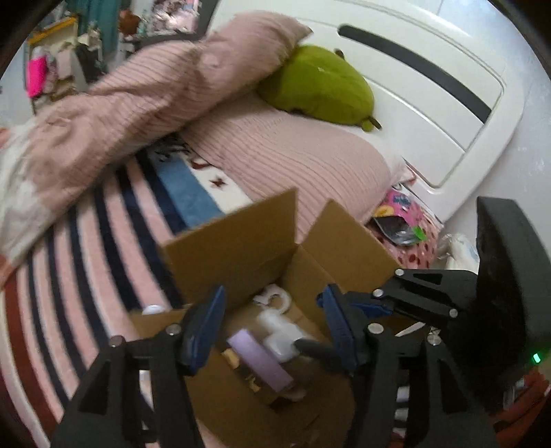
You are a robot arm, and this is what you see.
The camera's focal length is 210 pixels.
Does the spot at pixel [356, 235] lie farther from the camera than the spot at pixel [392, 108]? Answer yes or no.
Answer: No
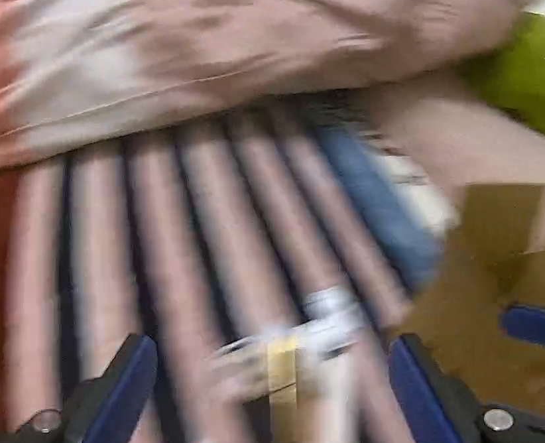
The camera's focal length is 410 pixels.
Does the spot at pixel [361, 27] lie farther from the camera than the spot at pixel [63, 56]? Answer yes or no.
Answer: Yes
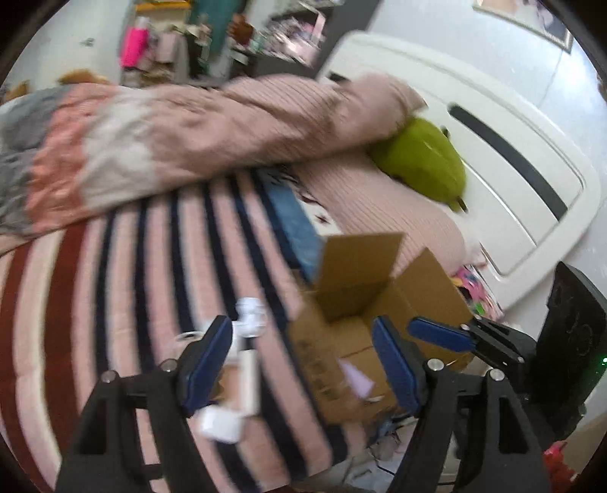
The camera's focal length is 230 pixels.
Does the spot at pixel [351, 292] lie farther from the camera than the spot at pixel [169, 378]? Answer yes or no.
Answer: Yes
